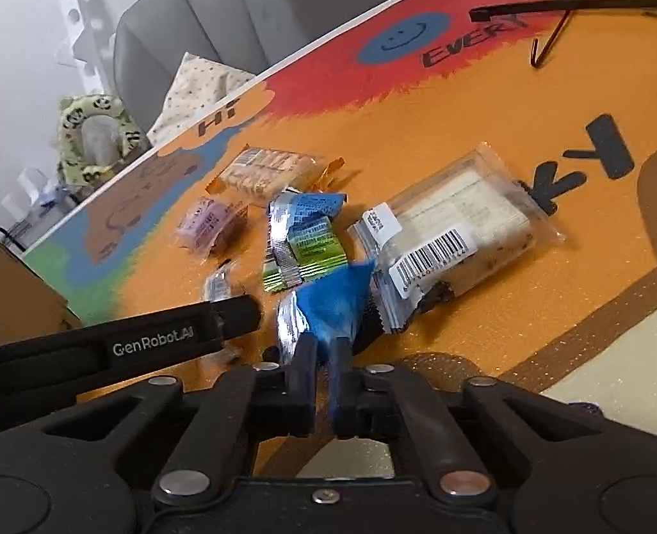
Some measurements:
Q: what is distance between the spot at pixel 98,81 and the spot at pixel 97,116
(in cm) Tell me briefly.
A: Somewhere around 18.8 cm.
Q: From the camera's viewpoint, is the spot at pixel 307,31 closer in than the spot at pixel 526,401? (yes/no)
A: No.
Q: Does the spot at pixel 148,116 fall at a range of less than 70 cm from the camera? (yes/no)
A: No.
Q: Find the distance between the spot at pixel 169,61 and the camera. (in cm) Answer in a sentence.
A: I'd say 99.9 cm.
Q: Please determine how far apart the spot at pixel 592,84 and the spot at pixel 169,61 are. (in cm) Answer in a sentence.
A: The distance is about 99.9 cm.
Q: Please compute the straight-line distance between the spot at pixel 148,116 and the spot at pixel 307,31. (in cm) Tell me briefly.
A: Roughly 41.4 cm in a straight line.
